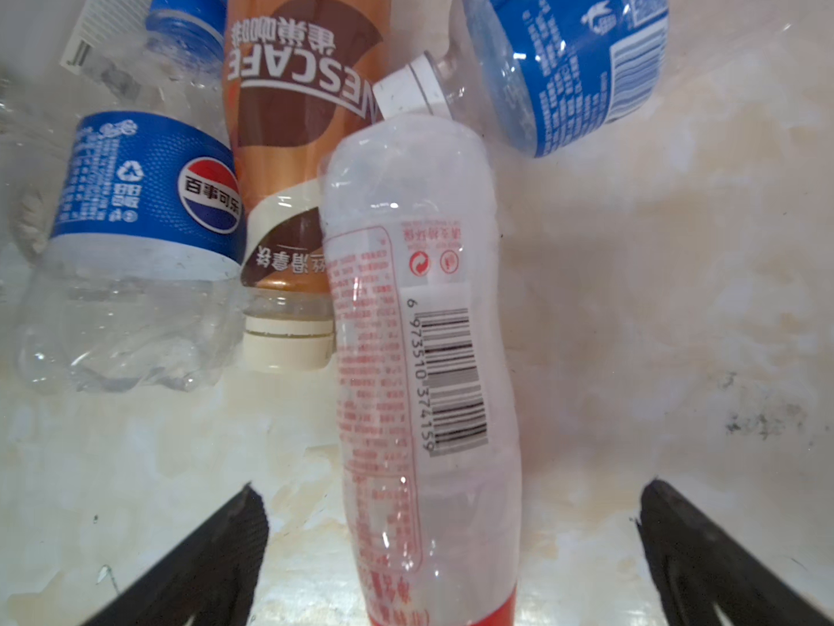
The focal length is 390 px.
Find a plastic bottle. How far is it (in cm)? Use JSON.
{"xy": [427, 422], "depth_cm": 10.2}
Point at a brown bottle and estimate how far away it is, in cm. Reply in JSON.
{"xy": [308, 23], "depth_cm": 12.7}
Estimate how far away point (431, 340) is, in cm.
10.5
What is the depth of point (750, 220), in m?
0.15
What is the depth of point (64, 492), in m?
0.17
